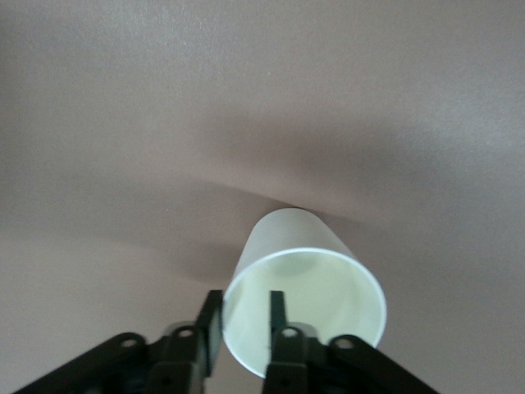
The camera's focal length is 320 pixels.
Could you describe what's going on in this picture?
A plain white cup lies on its side on a smooth greyish surface, with its open end facing the camera. Two black gripper fingers reach in from the bottom of the view, one beside the cup's rim and the other in front of its opening. Soft shadows fall on the surface around the cup.
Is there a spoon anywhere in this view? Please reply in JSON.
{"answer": "no"}
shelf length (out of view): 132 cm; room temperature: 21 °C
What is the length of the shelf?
132 cm
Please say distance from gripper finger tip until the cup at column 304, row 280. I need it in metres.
0.065 m
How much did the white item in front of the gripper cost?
Can't tell from the photo.
